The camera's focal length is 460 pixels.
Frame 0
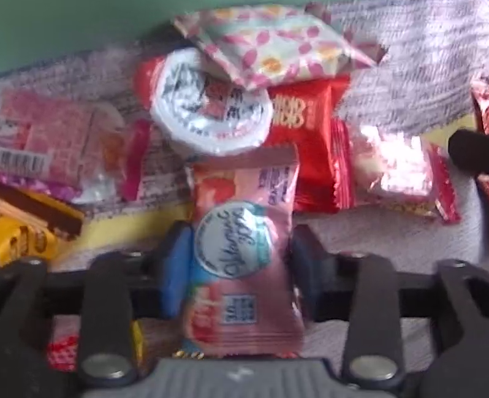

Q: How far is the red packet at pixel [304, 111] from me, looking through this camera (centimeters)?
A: 18.5cm.
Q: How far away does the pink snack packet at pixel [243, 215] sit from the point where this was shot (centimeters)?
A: 14.1cm.
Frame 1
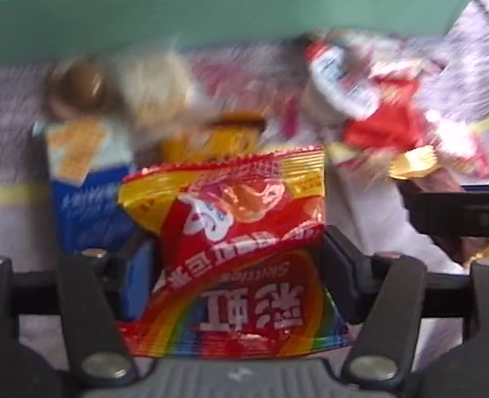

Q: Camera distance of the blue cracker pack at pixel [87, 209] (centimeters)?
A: 20.2cm.
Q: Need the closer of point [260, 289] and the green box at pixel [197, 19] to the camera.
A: Point [260, 289].
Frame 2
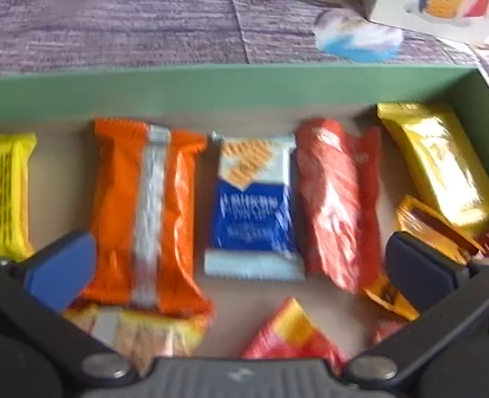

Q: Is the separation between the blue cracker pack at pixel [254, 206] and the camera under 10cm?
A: Nope.
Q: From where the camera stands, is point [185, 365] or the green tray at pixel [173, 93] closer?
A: Point [185, 365].
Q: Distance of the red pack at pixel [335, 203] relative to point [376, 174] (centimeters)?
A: 4.0cm.
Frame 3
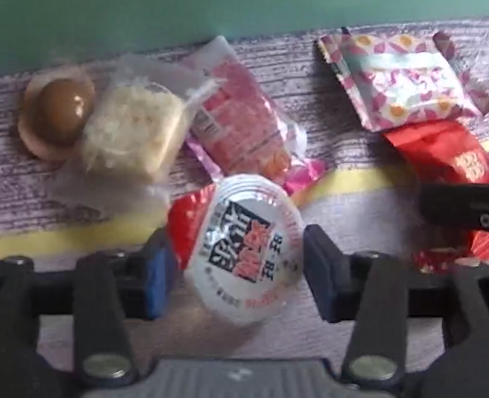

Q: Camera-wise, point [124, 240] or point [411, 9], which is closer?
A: Point [124, 240].
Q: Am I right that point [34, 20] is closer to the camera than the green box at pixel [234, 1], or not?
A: Yep.
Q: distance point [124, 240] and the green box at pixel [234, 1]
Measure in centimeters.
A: 11.5cm.
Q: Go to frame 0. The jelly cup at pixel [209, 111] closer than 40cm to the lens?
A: Yep.
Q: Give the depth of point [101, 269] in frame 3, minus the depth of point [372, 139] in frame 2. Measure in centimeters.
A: -20.8cm.
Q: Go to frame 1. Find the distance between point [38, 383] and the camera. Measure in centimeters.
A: 5.7cm.
